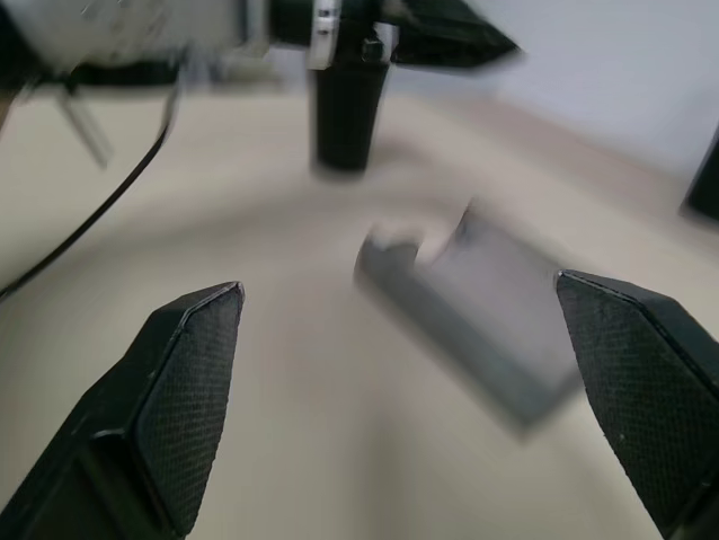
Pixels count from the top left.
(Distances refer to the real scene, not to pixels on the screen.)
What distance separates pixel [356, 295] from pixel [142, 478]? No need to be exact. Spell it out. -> Twenty-five centimetres.
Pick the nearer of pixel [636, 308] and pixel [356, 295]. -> Pixel [636, 308].
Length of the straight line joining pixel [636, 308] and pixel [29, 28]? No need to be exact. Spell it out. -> Twenty-six centimetres.
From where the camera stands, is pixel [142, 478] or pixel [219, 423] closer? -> Pixel [142, 478].
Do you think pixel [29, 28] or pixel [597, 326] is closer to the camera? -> Pixel [597, 326].
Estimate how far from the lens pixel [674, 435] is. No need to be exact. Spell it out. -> Six centimetres.
